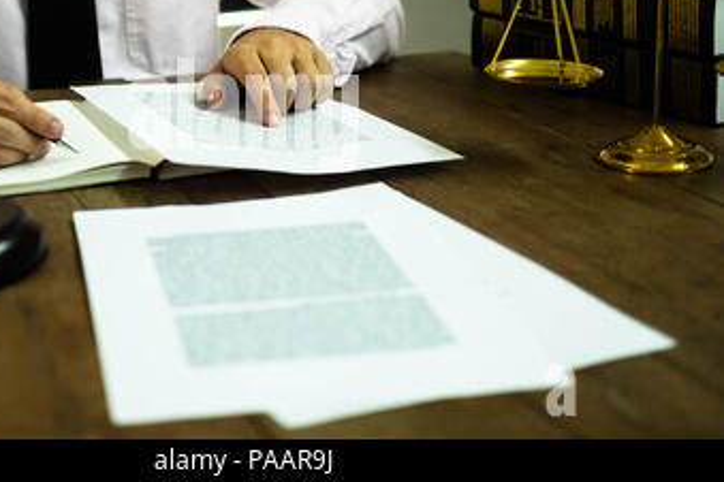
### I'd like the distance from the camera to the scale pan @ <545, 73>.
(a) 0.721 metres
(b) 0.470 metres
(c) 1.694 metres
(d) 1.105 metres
(d) 1.105 metres

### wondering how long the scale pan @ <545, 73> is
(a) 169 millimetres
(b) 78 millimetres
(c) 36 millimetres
(b) 78 millimetres

